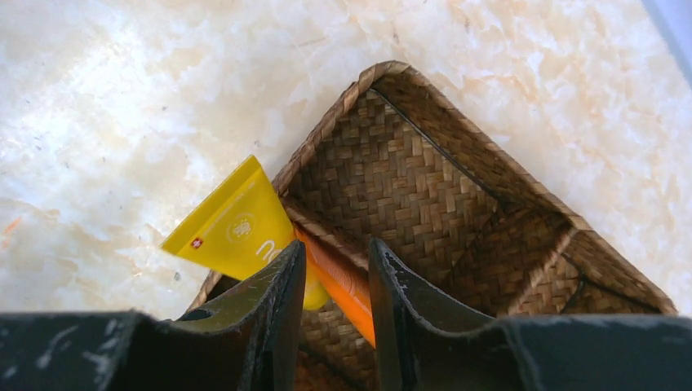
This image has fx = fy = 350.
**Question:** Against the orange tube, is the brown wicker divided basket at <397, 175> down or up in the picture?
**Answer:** Up

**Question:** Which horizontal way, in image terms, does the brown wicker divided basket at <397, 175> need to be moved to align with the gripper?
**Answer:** Left

